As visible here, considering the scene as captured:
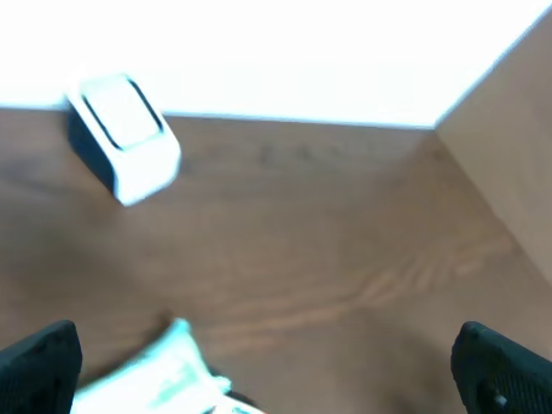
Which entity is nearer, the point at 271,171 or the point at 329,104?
the point at 271,171

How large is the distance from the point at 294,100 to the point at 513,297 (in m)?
0.53

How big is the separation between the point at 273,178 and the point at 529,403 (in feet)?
1.75

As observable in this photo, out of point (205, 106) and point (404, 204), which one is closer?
point (205, 106)

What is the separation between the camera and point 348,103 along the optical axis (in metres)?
0.74

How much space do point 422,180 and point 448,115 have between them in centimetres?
23.1

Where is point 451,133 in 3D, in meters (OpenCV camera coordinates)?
(0.413, -0.174, 0.936)

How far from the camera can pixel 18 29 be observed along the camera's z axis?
387mm

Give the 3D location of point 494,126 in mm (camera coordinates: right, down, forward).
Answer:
(476, -176, 863)

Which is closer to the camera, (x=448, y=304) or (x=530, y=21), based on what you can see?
(x=448, y=304)

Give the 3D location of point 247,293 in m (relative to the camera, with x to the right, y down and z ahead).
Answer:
(-0.034, 0.101, 0.455)

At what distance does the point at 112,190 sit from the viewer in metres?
0.43

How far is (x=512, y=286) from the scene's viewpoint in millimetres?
743

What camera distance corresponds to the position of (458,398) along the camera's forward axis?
51.8cm

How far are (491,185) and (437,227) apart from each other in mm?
244

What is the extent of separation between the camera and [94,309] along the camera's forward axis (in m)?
0.36

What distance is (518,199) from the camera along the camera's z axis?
84.4 centimetres

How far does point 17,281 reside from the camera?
1.135 ft

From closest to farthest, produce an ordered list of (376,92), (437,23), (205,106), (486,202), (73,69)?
(73,69) < (205,106) < (437,23) < (376,92) < (486,202)

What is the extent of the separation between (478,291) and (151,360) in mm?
571

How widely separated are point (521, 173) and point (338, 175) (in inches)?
17.11

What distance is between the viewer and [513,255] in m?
0.81

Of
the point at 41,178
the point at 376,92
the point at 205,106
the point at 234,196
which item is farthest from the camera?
the point at 376,92
